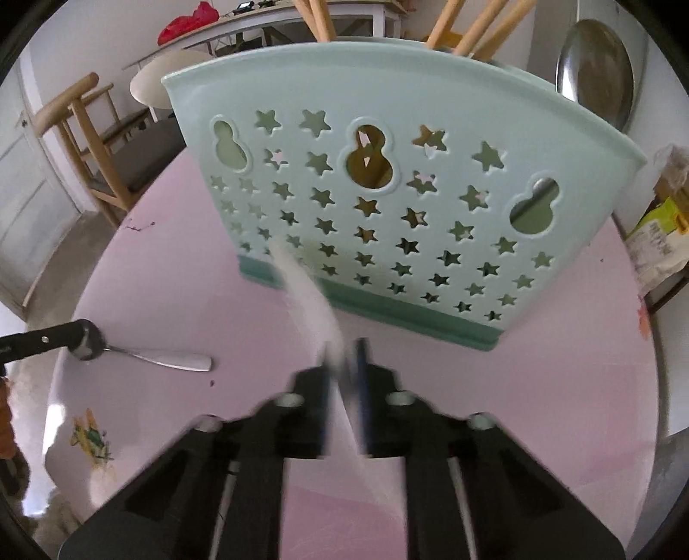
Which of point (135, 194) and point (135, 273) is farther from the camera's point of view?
point (135, 194)

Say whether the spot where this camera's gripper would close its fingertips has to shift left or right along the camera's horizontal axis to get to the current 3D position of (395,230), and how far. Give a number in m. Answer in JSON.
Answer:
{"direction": "right", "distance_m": 0.022}

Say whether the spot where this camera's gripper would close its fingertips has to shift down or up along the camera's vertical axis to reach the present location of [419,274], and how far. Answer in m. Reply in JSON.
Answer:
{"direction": "up", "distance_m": 0.042}

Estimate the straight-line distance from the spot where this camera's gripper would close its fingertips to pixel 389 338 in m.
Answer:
0.042

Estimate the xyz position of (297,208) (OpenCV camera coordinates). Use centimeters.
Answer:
(-2.0, -3.5, 11.7)

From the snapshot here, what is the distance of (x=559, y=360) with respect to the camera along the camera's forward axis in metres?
0.141

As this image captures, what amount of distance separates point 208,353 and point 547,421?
0.767ft

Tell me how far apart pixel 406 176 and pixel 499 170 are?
3.2cm

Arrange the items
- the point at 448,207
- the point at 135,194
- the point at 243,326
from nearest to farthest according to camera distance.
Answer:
the point at 448,207, the point at 243,326, the point at 135,194

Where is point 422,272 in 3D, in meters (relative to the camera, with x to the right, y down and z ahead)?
(0.039, -0.006, 0.124)

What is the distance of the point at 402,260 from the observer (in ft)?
0.401

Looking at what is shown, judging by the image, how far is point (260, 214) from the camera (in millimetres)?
130

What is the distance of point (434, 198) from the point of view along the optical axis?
88 millimetres

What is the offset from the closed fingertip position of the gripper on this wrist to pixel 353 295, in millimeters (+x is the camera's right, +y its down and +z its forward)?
(6, -30, 31)

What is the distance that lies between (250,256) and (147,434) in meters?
0.147

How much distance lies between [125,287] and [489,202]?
0.275 m

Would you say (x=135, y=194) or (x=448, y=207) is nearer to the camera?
(x=448, y=207)

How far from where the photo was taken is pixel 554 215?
69 mm

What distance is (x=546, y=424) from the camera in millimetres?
118

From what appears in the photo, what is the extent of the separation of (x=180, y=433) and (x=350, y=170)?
0.175 metres

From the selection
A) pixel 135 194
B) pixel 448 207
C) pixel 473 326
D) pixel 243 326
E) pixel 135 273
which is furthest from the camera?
pixel 135 194

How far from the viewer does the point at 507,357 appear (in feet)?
0.486

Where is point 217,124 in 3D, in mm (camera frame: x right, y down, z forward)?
(-52, -68, 88)

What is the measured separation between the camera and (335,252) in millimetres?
136

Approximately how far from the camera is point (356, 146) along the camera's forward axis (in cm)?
8.2

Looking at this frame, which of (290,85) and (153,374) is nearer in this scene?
(290,85)

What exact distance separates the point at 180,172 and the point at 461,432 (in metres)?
0.388
